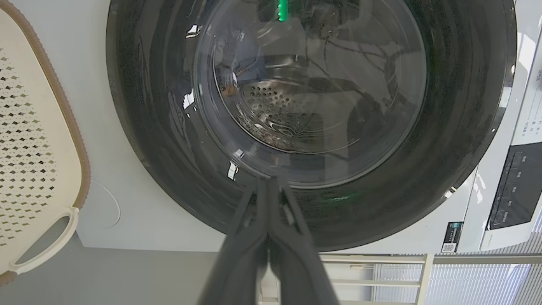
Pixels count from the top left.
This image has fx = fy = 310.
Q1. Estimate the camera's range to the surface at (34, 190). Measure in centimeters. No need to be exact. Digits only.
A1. 43

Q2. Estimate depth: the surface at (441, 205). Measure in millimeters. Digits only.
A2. 426

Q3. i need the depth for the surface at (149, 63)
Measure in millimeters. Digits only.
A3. 349

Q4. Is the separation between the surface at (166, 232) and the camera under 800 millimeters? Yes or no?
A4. Yes

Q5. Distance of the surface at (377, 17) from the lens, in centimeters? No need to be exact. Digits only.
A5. 34

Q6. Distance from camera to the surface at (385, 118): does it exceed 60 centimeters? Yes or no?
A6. No

